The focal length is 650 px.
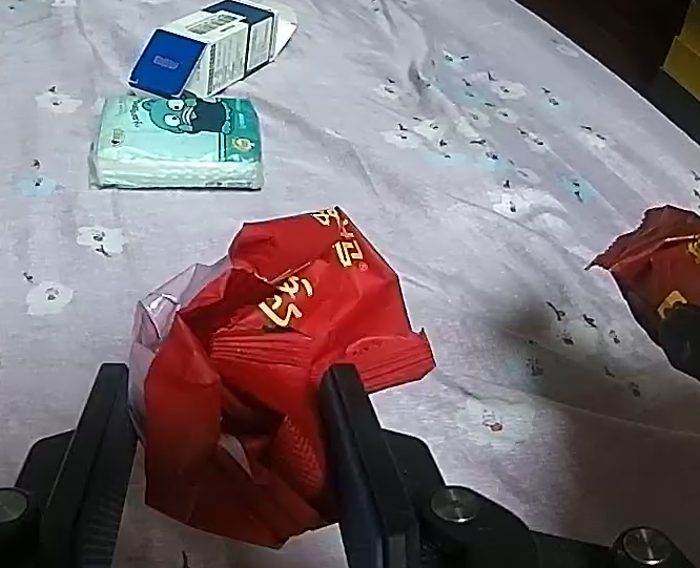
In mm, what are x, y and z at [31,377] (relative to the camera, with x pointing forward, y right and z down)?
(199, -106, 34)

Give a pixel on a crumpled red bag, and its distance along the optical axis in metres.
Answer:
[270, 358], 0.115 metres

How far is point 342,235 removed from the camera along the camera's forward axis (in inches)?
6.03

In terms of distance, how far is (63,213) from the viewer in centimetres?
25.7

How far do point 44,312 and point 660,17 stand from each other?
108.46 inches

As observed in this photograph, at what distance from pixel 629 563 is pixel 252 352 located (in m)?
0.073

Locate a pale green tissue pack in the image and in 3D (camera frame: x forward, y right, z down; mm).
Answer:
(177,143), at (273, -76, -62)

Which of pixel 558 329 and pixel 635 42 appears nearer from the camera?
pixel 558 329

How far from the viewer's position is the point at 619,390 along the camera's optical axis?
0.788ft

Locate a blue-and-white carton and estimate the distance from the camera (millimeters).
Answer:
(213,48), 314 millimeters

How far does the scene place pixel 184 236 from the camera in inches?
10.26

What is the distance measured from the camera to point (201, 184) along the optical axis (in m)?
0.279

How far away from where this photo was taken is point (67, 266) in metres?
0.238

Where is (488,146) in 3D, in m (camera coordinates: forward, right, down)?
(0.346, 0.078, -0.074)

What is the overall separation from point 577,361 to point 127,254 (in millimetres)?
185

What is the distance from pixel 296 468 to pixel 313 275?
1.94 inches

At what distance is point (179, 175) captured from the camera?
27.3 centimetres

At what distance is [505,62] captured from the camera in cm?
43.4

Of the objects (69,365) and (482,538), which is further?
(69,365)

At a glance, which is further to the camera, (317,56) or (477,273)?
(317,56)
